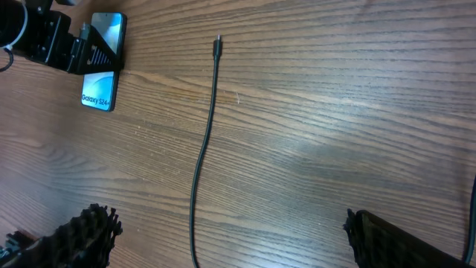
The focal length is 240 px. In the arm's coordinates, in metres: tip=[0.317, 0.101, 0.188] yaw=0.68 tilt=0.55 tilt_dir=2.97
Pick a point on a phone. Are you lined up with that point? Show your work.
Phone: pixel (109, 22)
Where the gripper would land: (301, 159)
Error right in the image ≈ -0.299 m
Error up in the image ≈ 0.202 m
Image right, in the arm's axes = (cos(yaw), sin(yaw)) = (cos(0.68), sin(0.68)) = (0.778, 0.629)
Image up, in the arm's axes = (-sin(yaw), cos(yaw)) = (-0.629, 0.778)
Move = error right × image right + error up × image up = -0.299 × (0.778, 0.629) + 0.202 × (-0.629, 0.778) = (-0.360, -0.031) m
Target = tip + move = (0.317, 0.101) + (-0.360, -0.031) = (-0.043, 0.070) m
Length of the move = √((-0.360)² + (-0.031)²) = 0.361 m
Lined up (within 0.02 m)? 0.361 ≥ 0.02, so no
